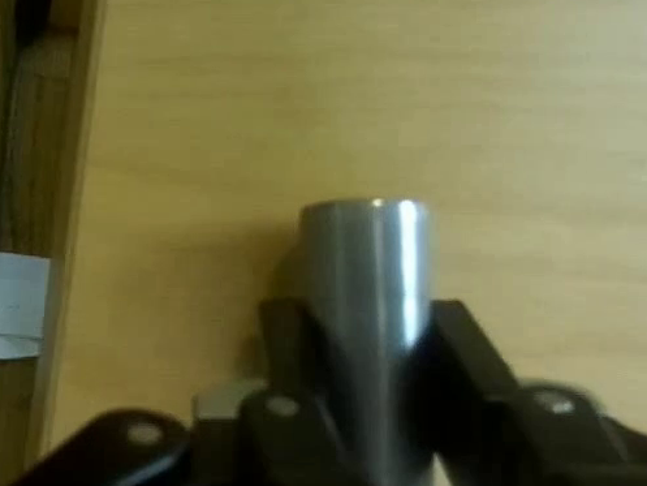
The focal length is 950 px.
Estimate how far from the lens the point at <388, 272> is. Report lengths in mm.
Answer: 152 mm
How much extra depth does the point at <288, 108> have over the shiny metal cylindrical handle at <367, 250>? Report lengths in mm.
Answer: 28 mm
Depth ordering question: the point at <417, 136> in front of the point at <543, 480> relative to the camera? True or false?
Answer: false
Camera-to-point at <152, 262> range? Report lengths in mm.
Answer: 171 mm
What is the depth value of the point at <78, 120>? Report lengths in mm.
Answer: 168 mm
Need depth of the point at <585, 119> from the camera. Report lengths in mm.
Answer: 199 mm
